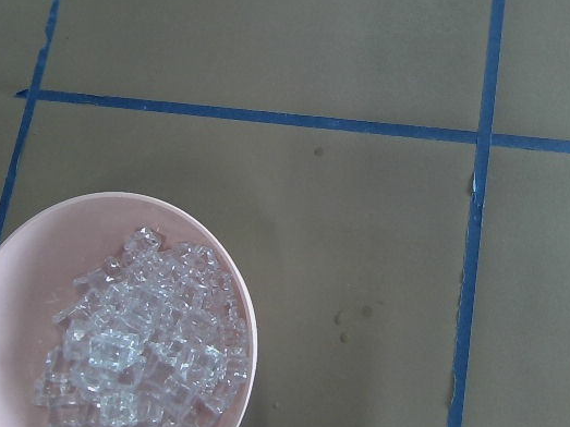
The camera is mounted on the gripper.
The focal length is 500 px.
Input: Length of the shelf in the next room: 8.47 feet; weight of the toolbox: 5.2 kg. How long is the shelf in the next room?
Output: The shelf in the next room is 8.47 feet long.
Input: distance from the point at 433,344 to the point at pixel 140,368?
Output: 21.6 cm.
Input: What's the depth of the point at 433,344 in this frame?
Output: 37.9 cm.
Input: Estimate the distance between the camera and the point at pixel 140,368.
Output: 36.7 cm.
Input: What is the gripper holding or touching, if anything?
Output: No gripper is visible.
Input: Checking: how far is the point at 191,338 from the point at 455,74?
Output: 29.5 cm.
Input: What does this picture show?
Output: A pale pink round container with clear, chunky pieces in it is above a greyish-brown surface marked with blue lines.
